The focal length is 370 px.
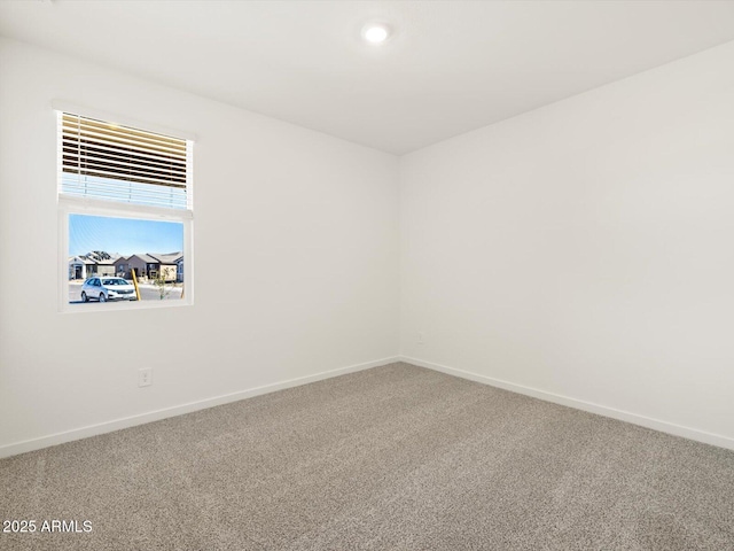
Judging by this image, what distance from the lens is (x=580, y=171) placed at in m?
3.02

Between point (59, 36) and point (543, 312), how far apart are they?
13.2 feet

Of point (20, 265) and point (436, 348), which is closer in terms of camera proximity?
point (20, 265)

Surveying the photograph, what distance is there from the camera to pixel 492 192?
3.66 metres

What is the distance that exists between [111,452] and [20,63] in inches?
98.8

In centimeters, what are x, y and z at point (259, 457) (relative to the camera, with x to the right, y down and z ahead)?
(-66, 112, 227)

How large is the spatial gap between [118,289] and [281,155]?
5.91 feet

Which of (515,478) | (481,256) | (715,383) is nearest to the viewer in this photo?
(515,478)

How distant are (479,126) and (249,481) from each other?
3592mm

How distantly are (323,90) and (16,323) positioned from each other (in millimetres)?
2643

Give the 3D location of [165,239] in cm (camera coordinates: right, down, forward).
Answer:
(-162, -29, 297)

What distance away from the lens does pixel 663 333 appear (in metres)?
2.62

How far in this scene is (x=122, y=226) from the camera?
2779mm

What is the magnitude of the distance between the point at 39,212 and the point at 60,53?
1.07m

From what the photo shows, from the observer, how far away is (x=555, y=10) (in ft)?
6.77

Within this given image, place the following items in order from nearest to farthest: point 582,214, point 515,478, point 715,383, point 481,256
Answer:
point 515,478, point 715,383, point 582,214, point 481,256

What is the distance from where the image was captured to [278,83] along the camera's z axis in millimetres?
2850

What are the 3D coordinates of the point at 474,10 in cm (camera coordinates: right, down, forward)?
(60, -148, 207)

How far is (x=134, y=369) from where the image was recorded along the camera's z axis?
2.74m

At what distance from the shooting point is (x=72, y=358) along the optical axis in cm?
250

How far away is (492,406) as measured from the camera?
3.10m

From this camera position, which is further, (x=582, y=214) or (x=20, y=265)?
(x=582, y=214)

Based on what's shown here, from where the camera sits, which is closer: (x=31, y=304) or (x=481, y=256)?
(x=31, y=304)
